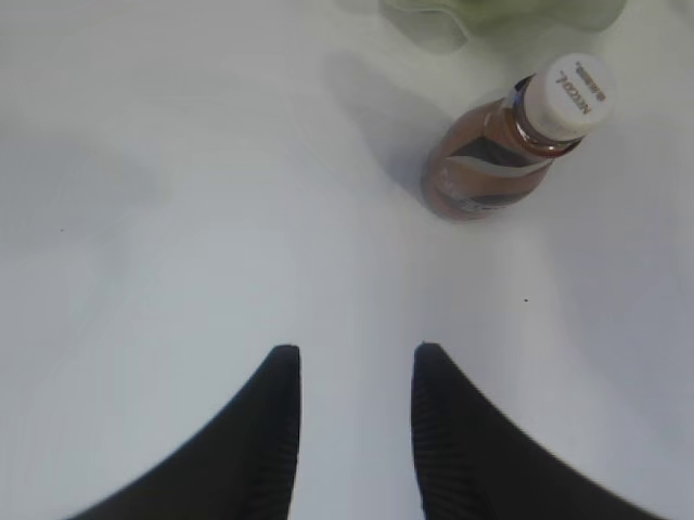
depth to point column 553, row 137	8.7 in
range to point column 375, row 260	14.2 in
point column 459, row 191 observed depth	11.9 in
